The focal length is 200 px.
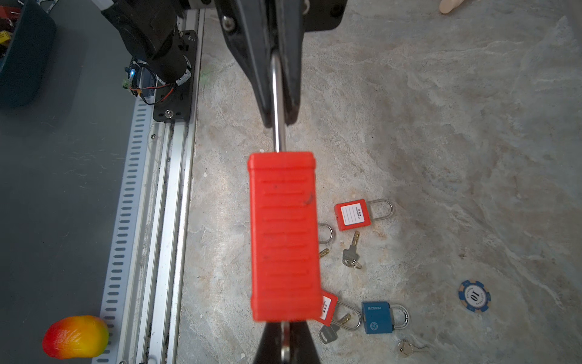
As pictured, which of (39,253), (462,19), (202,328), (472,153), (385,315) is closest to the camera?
(385,315)

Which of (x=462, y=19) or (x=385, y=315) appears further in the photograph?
(x=462, y=19)

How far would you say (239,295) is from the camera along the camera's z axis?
0.321 m

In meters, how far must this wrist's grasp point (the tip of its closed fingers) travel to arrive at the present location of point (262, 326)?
0.252

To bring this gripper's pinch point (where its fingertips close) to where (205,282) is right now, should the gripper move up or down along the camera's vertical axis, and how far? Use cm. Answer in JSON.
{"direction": "down", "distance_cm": 8.0}

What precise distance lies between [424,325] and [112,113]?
2.128 feet

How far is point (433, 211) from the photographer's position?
32.2cm

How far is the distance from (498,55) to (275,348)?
577 millimetres

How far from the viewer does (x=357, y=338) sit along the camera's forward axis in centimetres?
29.3

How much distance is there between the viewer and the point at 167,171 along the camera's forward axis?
383mm

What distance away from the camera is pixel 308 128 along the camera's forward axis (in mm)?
373

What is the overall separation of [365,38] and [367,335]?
0.496 m

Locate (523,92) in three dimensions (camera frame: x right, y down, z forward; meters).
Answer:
(0.418, -0.168, 0.354)

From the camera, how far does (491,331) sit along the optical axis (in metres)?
0.281

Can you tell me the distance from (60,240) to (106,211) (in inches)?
3.66

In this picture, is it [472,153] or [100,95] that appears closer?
[472,153]

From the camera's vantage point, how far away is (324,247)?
32.5 centimetres

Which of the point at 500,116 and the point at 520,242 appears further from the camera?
the point at 500,116

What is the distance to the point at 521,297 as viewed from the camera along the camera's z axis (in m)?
0.286

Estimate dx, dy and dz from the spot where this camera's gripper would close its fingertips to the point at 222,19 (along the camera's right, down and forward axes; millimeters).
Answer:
(-28, -134, 9)

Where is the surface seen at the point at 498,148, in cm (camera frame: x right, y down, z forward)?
(35.8, -7.4, 33.6)

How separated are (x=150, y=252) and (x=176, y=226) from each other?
0.056m

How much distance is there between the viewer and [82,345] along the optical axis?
0.283 m

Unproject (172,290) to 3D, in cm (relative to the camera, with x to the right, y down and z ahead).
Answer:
(-17.7, 14.4, 33.5)

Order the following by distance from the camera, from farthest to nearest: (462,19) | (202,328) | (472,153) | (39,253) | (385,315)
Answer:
(462,19), (39,253), (472,153), (202,328), (385,315)

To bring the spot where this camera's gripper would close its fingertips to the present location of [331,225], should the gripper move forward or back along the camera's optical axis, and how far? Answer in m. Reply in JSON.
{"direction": "forward", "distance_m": 0.238}

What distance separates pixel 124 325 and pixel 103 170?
0.262 m
